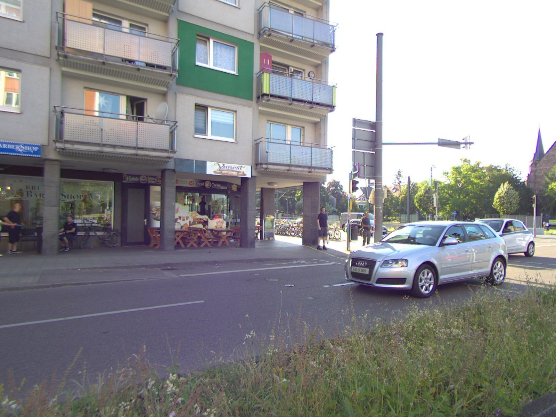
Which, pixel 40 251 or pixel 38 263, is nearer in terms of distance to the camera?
pixel 38 263

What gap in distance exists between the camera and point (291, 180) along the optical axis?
1820cm

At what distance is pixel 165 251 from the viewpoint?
40.6ft

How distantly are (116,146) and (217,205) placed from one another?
10202 millimetres

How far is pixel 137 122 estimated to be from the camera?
38.9 feet

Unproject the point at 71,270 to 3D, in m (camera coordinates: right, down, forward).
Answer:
(-5.30, 1.52, 8.86)

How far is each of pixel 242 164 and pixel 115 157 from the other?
495 cm

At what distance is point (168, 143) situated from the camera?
1321 centimetres

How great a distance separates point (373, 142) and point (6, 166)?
16944mm

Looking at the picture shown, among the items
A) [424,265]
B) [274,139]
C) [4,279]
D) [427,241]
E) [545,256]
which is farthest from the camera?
[274,139]

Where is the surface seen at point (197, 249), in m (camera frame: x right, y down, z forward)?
(-3.06, 1.51, 13.08)

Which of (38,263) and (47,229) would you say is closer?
(38,263)

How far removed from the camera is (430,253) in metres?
6.57

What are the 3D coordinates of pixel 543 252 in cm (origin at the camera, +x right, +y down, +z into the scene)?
(1126, 177, 1432)

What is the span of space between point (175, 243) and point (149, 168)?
3386 mm

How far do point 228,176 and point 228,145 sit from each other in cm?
238

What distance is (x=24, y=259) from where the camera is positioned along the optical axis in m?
10.2

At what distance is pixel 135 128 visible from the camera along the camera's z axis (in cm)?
1191

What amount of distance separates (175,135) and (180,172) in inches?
88.2

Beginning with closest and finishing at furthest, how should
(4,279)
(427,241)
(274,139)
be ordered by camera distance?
(427,241), (4,279), (274,139)

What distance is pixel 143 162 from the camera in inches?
505

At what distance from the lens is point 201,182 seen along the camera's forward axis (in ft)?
56.3

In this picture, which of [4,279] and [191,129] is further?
[191,129]
